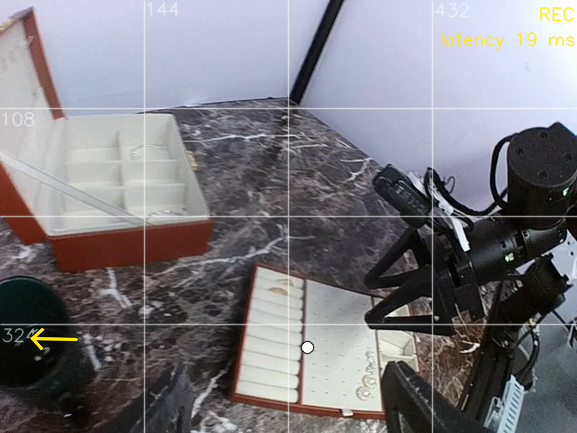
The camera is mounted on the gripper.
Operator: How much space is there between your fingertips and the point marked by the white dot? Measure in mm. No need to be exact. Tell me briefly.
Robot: About 211 mm straight-line.
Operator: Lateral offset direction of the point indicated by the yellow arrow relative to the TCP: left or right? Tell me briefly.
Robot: Left, judging by the image.
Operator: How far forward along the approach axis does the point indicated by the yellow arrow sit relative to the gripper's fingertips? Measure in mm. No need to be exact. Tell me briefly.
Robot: Around 76 mm to go.
